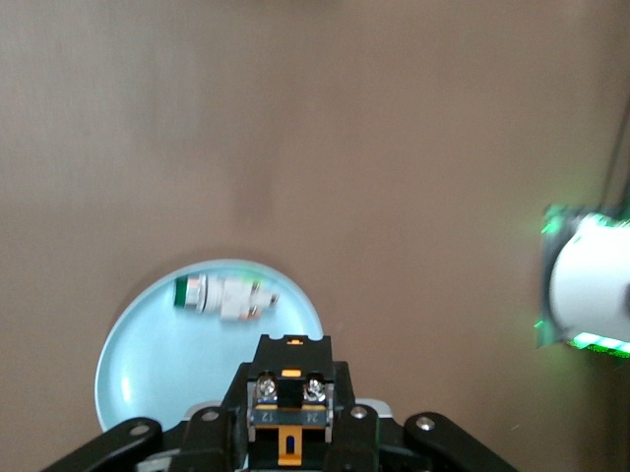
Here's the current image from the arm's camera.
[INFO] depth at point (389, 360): 41 cm.
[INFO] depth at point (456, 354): 46 cm.
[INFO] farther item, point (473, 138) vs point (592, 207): Point (592, 207).
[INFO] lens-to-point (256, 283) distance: 31 cm.
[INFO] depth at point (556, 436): 56 cm.
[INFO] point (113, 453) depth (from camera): 10 cm.
